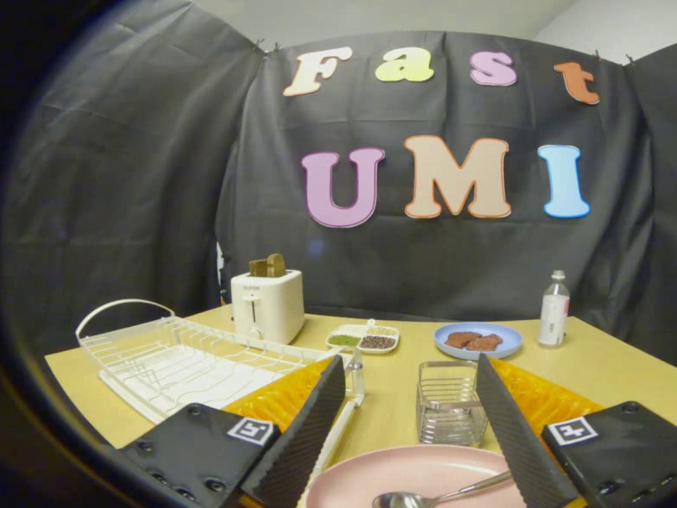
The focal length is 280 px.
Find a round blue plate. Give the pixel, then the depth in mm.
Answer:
(472, 350), 493 mm

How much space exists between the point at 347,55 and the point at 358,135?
0.468m

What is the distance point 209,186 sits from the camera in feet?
3.309

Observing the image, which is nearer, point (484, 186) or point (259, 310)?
point (259, 310)

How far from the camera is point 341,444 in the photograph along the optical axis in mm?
264

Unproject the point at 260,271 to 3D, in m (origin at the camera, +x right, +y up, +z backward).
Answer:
(-0.184, -0.045, -0.645)

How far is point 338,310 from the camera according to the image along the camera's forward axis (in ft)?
3.241

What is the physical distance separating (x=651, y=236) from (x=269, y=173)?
57.98 inches

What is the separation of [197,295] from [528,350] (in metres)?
1.086

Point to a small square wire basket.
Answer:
[451,401]

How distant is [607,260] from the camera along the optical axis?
64.2cm

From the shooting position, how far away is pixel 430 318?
2.917 ft

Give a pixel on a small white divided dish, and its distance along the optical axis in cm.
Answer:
[363, 337], 63.0 cm

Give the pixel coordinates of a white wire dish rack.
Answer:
[183, 358]

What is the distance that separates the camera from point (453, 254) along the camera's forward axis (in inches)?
33.47

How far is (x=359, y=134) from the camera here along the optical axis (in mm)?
893

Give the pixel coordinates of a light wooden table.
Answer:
(640, 380)

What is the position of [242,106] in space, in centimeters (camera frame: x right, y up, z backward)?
(-48.2, 72.3, -104.4)

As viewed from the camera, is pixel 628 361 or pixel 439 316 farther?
pixel 439 316

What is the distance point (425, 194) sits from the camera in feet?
2.812

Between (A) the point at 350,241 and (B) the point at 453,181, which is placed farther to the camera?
(A) the point at 350,241

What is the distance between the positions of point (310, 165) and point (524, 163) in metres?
0.742

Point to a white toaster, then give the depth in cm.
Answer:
[267,304], 56.8 cm
